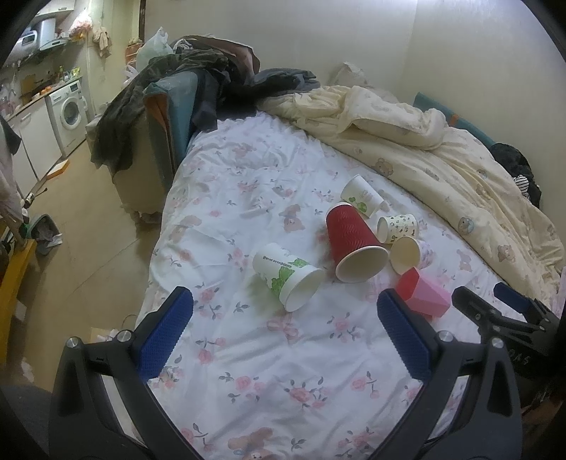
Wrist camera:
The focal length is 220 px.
[INFO] farther target (the surface at (98, 184), the surface at (254, 284)): The surface at (98, 184).
[INFO] the surface at (446, 246) distance from lens: 40.6 centimeters.
[INFO] camera depth of the surface at (164, 182): 52.6 centimeters.
[INFO] distant one of the surface at (446, 263), the surface at (274, 246): The surface at (446, 263).
[INFO] measured distance the surface at (274, 246) to the surface at (254, 284): 6.3 centimeters.
[INFO] the surface at (186, 390) distance from viewpoint: 17.4 centimeters.
[INFO] the surface at (98, 184) ↔ the surface at (446, 246) distance: 187.2 centimeters.
